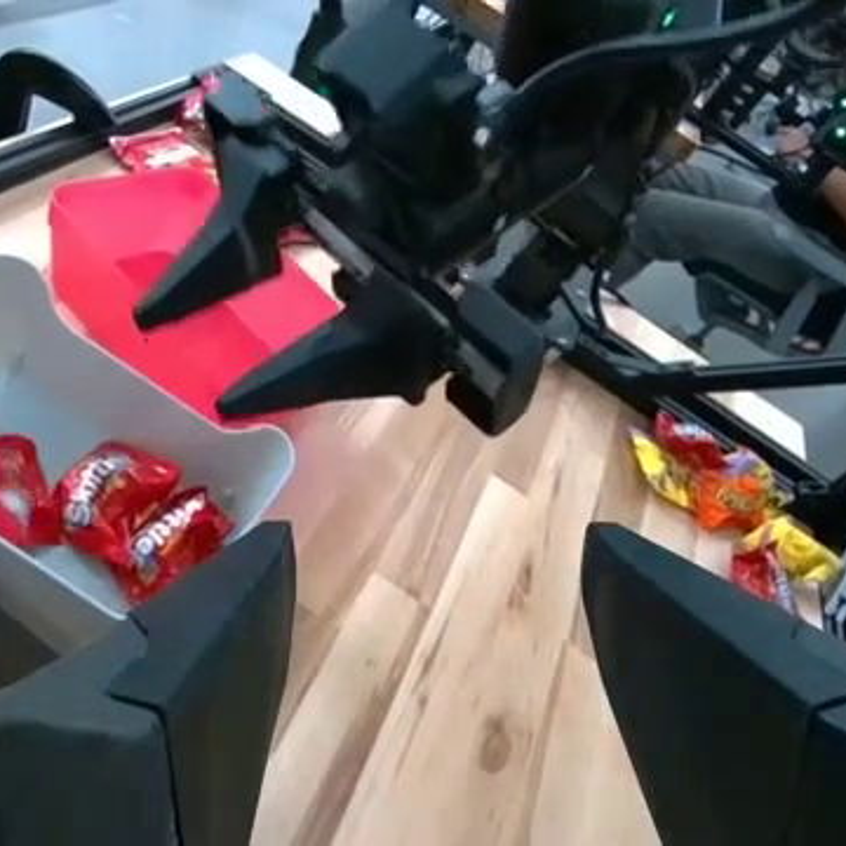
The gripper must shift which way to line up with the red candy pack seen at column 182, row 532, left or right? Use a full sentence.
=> Measured against the claw, the red candy pack seen at column 182, row 532 lies left.
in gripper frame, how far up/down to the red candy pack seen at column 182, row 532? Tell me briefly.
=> You'd move 12.5 cm down.
